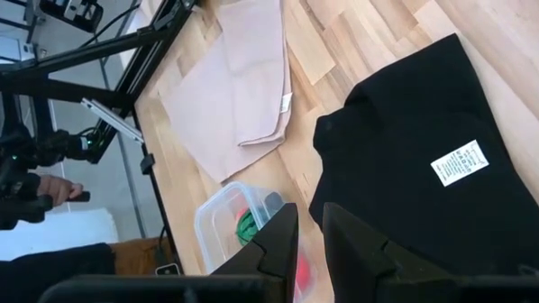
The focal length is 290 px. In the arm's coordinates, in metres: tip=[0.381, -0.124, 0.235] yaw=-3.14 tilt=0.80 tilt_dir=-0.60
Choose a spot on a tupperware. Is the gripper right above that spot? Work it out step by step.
Tupperware: at (216, 216)
Where the gripper would land: (446, 195)
Error right in the picture ~ -0.295 m
Error up in the picture ~ -0.040 m
Picture right, in the arm's axes = (cos(yaw), sin(yaw)) = (cos(-3.14), sin(-3.14)) = (-1.000, -0.002)
Picture up, in the arm's axes = (-sin(yaw), cos(yaw)) = (0.002, -1.000)
Move = error right * picture right + error up * picture up = -0.295 * (-1.000, -0.002) + (-0.040) * (0.002, -1.000) = (0.295, 0.041) m
New position = tip + move = (0.381, -0.124) + (0.295, 0.041) = (0.676, -0.083) m
Distance to move = sqrt(0.295**2 + 0.041**2) = 0.298 m
Lined up (within 0.02 m)? 0.298 >= 0.02, so no
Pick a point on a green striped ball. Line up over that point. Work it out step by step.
Green striped ball: at (245, 224)
Where the gripper would land: (446, 195)
Error right in the picture ~ -0.225 m
Error up in the picture ~ -0.044 m
Picture right, in the arm's axes = (cos(yaw), sin(yaw)) = (cos(-3.14), sin(-3.14)) = (-1.000, -0.002)
Picture up, in the arm's axes = (-sin(yaw), cos(yaw)) = (0.002, -1.000)
Move = error right * picture right + error up * picture up = -0.225 * (-1.000, -0.002) + (-0.044) * (0.002, -1.000) = (0.225, 0.044) m
New position = tip + move = (0.381, -0.124) + (0.225, 0.044) = (0.606, -0.080) m
Distance to move = sqrt(0.225**2 + 0.044**2) = 0.229 m
Lined up before moving (within 0.02 m)? 0.229 >= 0.02, so no
